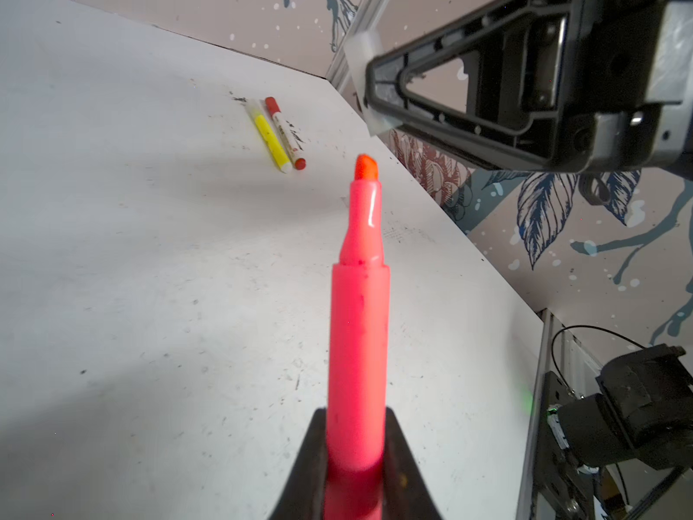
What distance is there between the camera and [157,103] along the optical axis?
327 mm

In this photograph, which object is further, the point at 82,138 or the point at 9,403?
the point at 82,138

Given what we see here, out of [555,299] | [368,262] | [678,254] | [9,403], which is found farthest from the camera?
[555,299]

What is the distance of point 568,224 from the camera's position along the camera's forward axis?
55.0 centimetres

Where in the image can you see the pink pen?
(358,337)

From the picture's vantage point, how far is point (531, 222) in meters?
0.588

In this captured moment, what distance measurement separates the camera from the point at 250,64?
52.3 cm

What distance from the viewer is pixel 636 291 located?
51.9 centimetres

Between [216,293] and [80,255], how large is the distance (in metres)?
0.088

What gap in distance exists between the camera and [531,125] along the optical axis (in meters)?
0.116

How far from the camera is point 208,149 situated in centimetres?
32.9

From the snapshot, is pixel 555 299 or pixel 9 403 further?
pixel 555 299

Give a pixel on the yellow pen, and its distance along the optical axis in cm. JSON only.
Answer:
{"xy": [269, 142], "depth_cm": 38.8}

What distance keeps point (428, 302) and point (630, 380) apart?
0.703ft

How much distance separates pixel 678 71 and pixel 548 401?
0.414 metres

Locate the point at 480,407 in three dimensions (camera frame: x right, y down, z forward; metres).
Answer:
(0.149, 0.153, 0.325)

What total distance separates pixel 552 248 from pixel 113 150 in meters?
0.699

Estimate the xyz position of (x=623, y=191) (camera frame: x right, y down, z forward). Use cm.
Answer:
(47.6, -11.0, 49.1)

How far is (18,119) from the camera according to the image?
0.229m
